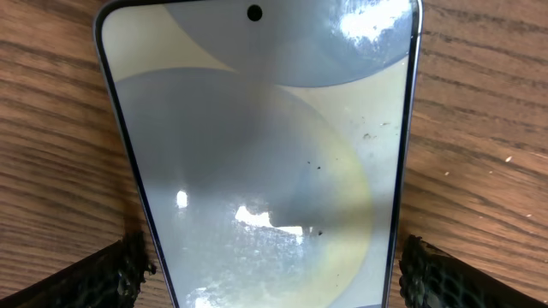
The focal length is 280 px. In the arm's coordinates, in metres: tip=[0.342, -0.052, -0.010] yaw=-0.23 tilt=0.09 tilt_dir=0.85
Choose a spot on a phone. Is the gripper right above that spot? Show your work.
Phone: at (265, 145)
Where the gripper would land: (271, 253)
Error right in the image ≈ -0.002 m
Error up in the image ≈ 0.041 m
Image right, in the arm's axes = (cos(yaw), sin(yaw)) = (cos(-0.23), sin(-0.23)) = (0.974, -0.228)
Image up, in the arm's axes = (-sin(yaw), cos(yaw)) = (0.228, 0.974)
Move = error right × image right + error up × image up = -0.002 × (0.974, -0.228) + 0.041 × (0.228, 0.974) = (0.007, 0.040) m
Goal = tip + move = (0.342, -0.052) + (0.007, 0.040) = (0.349, -0.012) m
Length of the move = √(0.007² + 0.040²) = 0.041 m
Lined up (within 0.02 m)? 0.041 ≥ 0.02, so no
